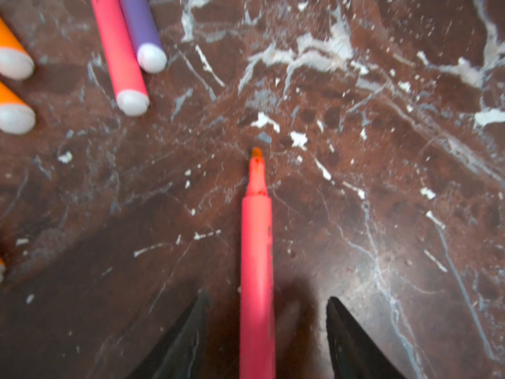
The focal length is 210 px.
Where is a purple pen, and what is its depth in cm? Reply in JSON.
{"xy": [144, 36], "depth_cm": 11.8}
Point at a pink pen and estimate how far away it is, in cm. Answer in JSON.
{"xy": [127, 84], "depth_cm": 11.1}
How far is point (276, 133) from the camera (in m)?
0.13
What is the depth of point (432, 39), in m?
0.15
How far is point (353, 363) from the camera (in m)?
0.07
